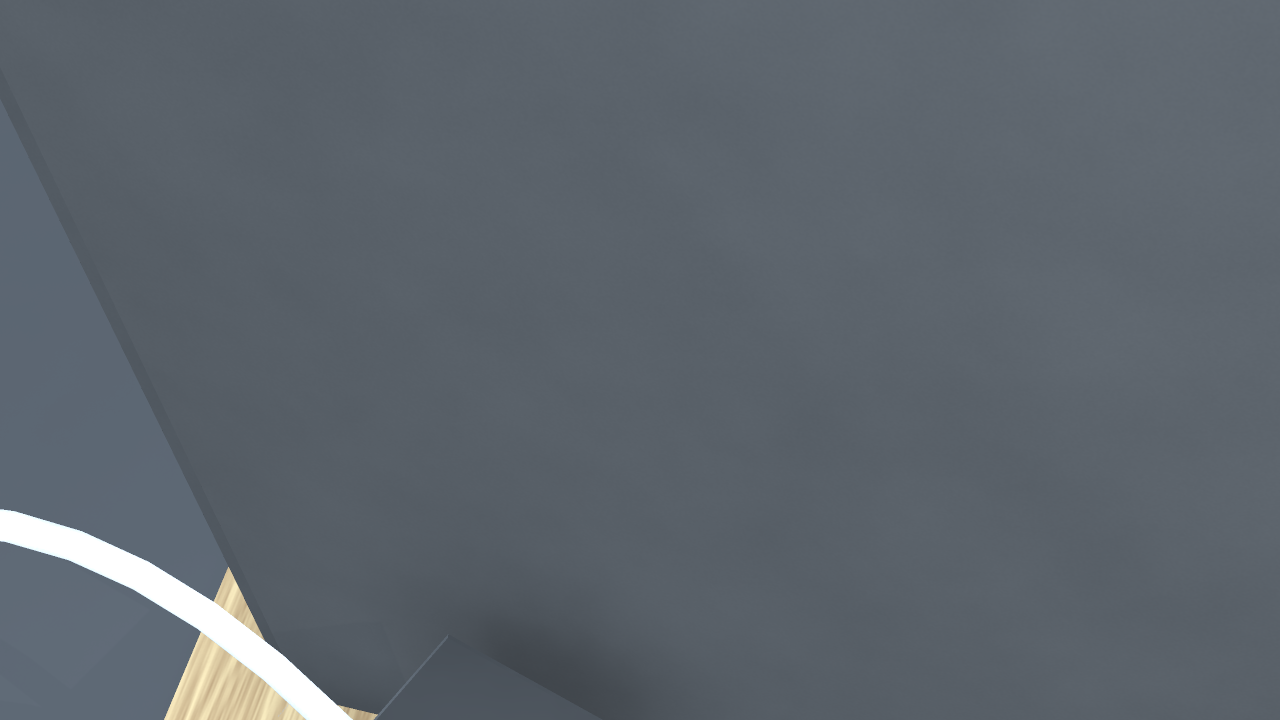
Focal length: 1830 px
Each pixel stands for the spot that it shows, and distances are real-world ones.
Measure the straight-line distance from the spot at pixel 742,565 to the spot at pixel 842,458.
5.9 centimetres
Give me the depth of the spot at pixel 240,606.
65.4 centimetres
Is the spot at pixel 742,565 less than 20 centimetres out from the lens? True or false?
False
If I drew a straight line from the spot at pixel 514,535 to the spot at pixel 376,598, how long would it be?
7.3 centimetres
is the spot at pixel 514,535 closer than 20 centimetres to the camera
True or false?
False
